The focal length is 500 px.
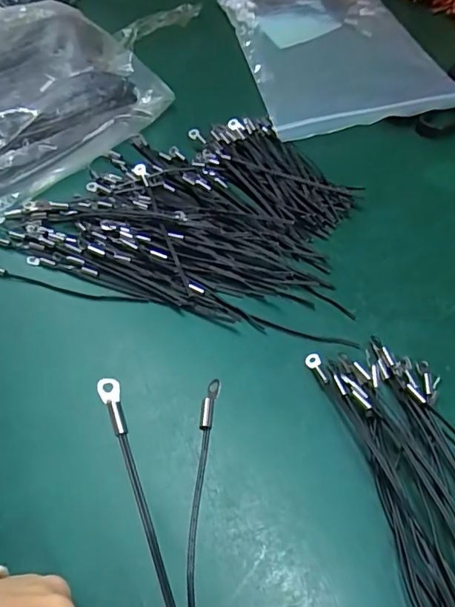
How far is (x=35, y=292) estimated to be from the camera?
0.335m

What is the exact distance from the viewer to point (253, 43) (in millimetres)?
471

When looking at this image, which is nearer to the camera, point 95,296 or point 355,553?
point 355,553

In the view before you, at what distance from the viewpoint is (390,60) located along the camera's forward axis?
0.452 m

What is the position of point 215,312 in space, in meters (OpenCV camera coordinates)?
(-0.008, 0.006, 0.315)

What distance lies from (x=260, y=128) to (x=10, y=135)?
192 millimetres

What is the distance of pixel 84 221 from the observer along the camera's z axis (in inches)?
14.10

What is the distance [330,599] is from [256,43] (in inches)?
17.84

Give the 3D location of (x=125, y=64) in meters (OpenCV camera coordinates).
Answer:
(-0.083, -0.194, 0.409)

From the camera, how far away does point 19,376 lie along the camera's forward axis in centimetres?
30.1

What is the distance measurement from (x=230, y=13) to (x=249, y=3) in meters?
0.020

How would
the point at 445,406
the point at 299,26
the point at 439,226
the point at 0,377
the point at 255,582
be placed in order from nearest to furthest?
the point at 255,582, the point at 445,406, the point at 0,377, the point at 439,226, the point at 299,26

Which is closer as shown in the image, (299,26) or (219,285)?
(219,285)

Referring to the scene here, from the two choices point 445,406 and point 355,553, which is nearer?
point 355,553

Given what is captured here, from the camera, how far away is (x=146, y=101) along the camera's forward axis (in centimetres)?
42.2

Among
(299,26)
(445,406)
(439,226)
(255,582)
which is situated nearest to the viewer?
(255,582)

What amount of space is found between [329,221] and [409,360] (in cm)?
11.5

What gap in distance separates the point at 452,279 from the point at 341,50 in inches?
10.53

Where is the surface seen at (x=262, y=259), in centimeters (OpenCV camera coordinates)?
(2.3, -2.9, 33.2)

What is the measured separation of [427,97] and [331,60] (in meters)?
0.103

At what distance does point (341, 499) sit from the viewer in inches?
9.95

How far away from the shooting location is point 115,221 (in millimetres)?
357

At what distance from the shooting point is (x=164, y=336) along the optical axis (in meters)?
0.311
